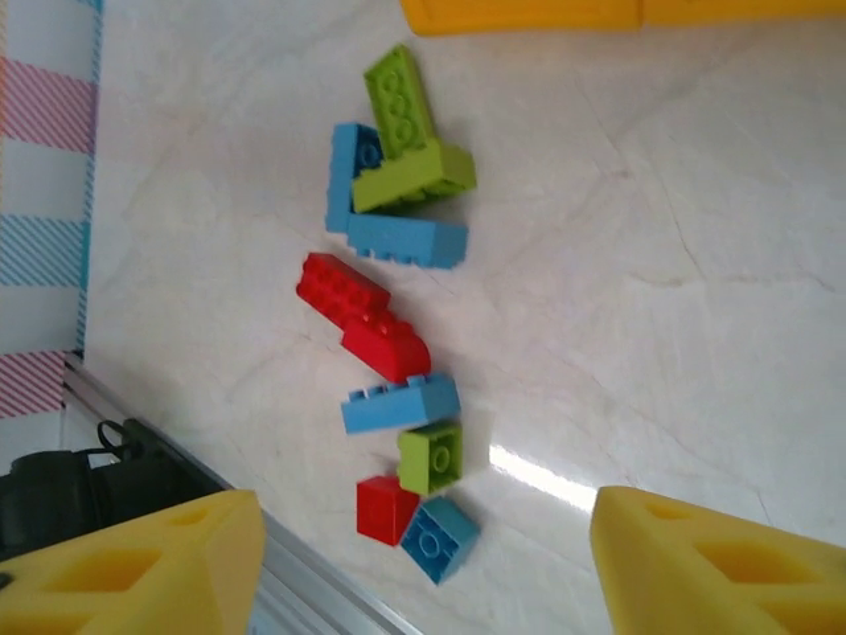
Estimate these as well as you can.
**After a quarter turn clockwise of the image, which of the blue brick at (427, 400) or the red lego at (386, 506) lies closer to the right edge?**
the blue brick

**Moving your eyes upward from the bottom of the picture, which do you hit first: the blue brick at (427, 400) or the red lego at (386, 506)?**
the red lego

